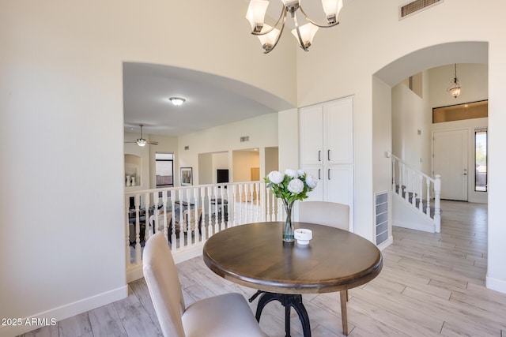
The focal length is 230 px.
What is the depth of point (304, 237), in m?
1.407
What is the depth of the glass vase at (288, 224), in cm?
146.3
